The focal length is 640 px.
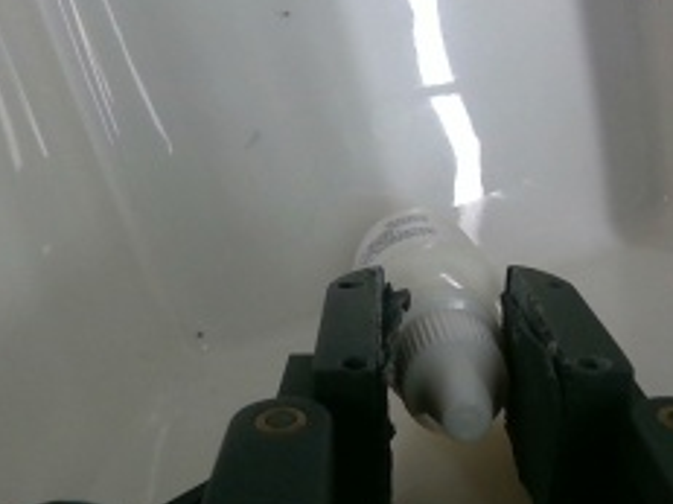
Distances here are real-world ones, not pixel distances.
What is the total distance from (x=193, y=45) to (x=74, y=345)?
8.7 centimetres

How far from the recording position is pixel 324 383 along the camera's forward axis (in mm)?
78

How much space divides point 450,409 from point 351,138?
0.334 ft

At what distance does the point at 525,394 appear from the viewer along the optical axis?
87mm

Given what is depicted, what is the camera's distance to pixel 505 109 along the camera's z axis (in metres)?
0.175

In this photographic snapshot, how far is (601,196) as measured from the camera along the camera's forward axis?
0.180 m

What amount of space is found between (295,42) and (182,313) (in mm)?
79

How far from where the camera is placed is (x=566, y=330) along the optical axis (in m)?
0.082

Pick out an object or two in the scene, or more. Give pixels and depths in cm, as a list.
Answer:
- small white bottle (441,356): 9.2 cm

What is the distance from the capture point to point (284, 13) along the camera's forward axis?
0.167 m

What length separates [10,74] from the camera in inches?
6.52

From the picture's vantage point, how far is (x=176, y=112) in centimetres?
17.0

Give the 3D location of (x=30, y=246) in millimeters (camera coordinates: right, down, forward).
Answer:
(-79, -1, 173)

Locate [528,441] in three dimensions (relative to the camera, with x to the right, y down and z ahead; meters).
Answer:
(0.027, 0.026, 0.085)
